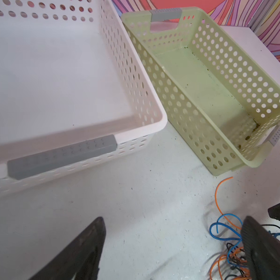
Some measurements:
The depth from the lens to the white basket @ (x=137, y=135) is 16.7 cm.
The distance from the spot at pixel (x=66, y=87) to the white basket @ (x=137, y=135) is 17.1 cm.
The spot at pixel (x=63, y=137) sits 24.2 cm from the camera.
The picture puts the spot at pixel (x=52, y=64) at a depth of 29.1 cm.
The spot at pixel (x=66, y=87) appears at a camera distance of 27.7 cm.
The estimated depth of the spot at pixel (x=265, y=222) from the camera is 22.4 cm.
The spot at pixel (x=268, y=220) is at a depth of 22.5 cm.
